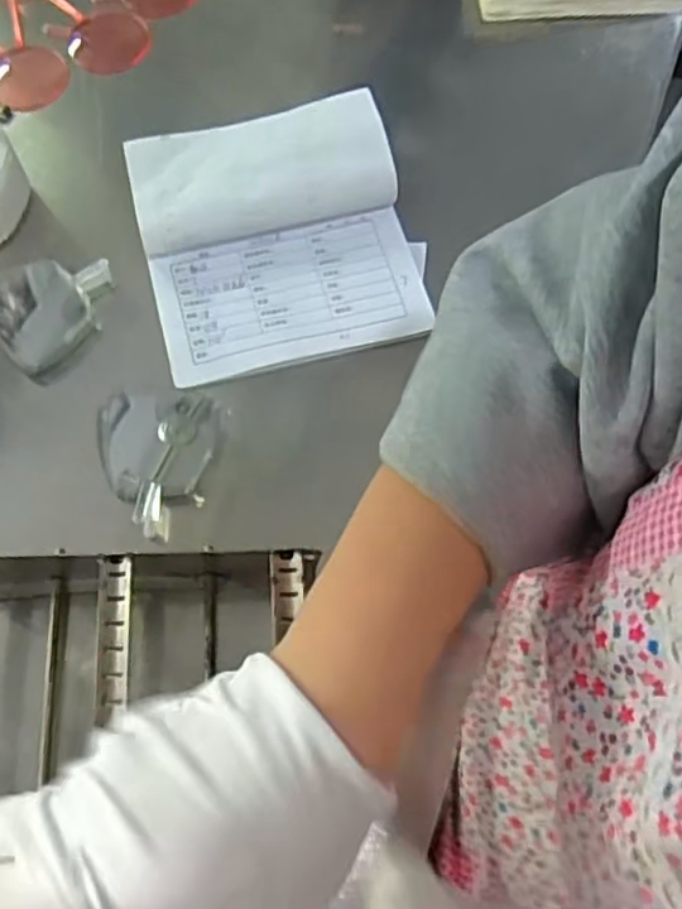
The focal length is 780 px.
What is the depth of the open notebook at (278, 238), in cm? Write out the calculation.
Endpoints: (158, 315), (421, 254)
Actual size ≈ 18.3 cm
Apparent size = √((421 − 158)² + (315 − 254)²) = 270 px
Depth = focal length × actual size / apparent size = 780 × 18.3 / 270 = 52.9 cm
